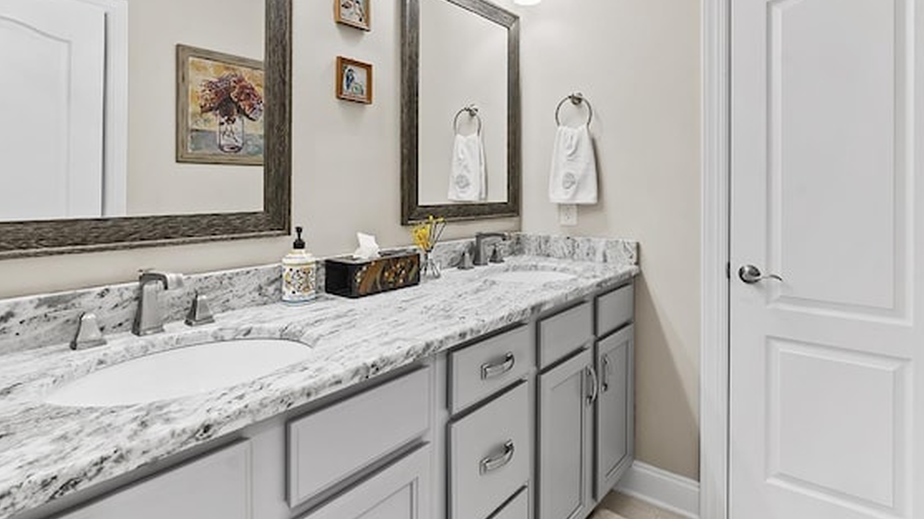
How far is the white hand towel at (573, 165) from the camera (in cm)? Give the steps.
Edge pixels: (574, 126), (574, 205)
Actual span ≈ 32.9 cm
Apparent span = 205 - 126 = 79 px
Focal length ≈ 540 px
Depth = focal length · actual span / apparent span = 540 · 32.9 / 79 = 224.9 cm
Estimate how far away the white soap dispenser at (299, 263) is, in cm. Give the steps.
Edge pixels: (299, 225), (299, 302)
Actual span ≈ 20.9 cm
Apparent span = 302 - 225 = 77 px
Depth = focal length · actual span / apparent span = 540 · 20.9 / 77 = 146.6 cm
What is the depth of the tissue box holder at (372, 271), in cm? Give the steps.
Edge pixels: (323, 280), (421, 268)
Actual span ≈ 28.8 cm
Apparent span = √((421 - 323)² + (280 - 268)²) = 99 px
Depth = focal length · actual span / apparent span = 540 · 28.8 / 99 = 157.1 cm
